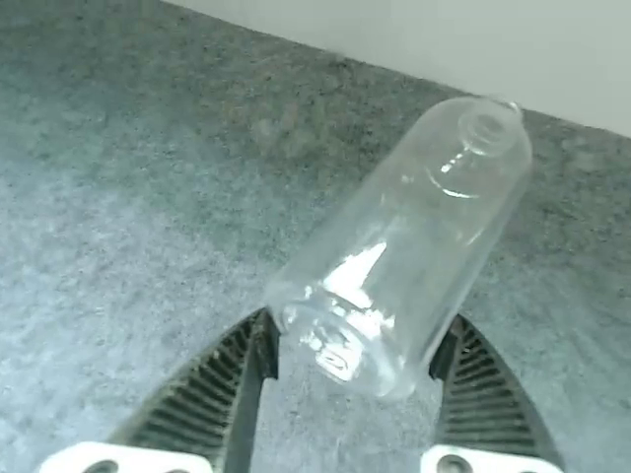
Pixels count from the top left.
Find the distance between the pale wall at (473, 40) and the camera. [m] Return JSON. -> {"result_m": 0.261}
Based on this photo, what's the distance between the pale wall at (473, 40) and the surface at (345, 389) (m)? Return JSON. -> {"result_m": 0.210}
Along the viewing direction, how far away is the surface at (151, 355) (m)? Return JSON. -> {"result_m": 0.188}
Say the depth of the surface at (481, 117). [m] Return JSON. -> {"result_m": 0.153}
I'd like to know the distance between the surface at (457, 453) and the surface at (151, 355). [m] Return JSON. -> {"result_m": 0.146}
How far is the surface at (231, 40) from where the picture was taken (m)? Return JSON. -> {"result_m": 0.312}
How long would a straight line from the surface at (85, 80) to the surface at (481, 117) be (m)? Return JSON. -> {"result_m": 0.260}
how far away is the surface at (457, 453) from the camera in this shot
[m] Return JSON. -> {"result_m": 0.080}
